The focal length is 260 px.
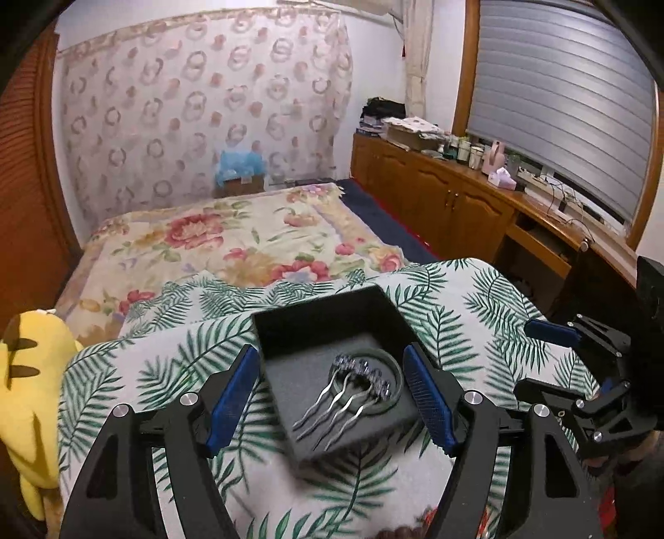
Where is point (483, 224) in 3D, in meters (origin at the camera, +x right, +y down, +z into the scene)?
(0.818, -0.312, 1.178)

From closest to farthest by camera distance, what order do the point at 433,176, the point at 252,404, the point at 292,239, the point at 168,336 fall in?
the point at 252,404, the point at 168,336, the point at 292,239, the point at 433,176

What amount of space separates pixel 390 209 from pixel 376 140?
0.577 m

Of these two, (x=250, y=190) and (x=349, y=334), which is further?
(x=250, y=190)

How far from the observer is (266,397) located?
209 mm

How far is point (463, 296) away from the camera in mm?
336

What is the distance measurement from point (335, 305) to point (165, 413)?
0.186 meters

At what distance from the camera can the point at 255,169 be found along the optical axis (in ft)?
5.628

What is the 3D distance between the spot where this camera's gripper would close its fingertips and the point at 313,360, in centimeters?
12.0

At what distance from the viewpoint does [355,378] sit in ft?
0.720

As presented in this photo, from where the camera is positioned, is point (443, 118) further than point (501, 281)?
Yes

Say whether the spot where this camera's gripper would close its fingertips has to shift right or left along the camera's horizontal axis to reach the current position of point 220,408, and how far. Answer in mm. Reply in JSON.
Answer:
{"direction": "left", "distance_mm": 38}

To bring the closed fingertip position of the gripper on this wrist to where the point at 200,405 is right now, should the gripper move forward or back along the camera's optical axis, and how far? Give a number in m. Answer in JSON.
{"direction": "back", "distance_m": 0.059}

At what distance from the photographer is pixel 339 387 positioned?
0.215m

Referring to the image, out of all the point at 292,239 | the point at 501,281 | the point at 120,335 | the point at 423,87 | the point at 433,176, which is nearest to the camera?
the point at 501,281

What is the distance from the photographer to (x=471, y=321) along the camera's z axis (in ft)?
0.986

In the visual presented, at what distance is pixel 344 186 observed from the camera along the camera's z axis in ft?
4.600

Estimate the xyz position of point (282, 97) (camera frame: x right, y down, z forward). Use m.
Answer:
(-0.370, -1.395, 1.534)

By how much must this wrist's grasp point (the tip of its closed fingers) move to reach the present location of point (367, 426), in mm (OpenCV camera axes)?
(31, 87, 59)

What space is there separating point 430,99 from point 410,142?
613 mm

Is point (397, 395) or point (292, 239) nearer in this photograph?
point (397, 395)

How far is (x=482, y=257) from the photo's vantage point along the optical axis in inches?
48.80

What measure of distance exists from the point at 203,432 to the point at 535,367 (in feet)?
1.190

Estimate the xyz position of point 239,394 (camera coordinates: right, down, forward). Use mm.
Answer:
(-37, 45, 92)

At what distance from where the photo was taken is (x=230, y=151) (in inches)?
64.93

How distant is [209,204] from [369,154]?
1.357 metres

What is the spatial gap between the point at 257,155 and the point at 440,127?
4.767 feet
